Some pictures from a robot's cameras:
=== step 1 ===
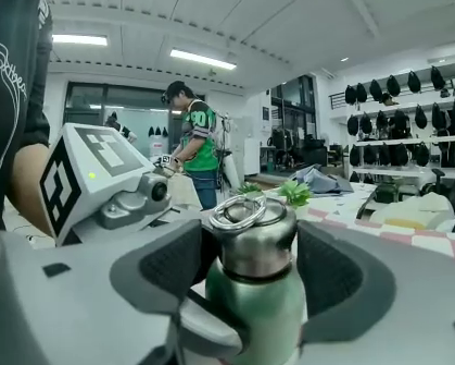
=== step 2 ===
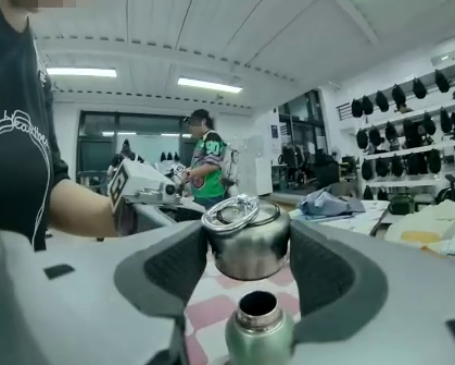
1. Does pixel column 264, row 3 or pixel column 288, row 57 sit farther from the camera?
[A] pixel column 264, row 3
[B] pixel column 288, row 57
B
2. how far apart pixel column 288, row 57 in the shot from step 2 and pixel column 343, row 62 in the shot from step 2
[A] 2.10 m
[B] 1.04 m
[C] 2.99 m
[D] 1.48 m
B
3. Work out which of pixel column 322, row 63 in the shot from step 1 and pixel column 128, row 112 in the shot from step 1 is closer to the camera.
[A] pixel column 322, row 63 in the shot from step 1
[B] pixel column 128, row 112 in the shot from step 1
A
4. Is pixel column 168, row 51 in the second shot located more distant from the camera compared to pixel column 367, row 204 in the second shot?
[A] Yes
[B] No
A
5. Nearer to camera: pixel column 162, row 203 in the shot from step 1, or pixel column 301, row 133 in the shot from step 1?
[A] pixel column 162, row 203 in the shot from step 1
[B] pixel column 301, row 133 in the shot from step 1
A
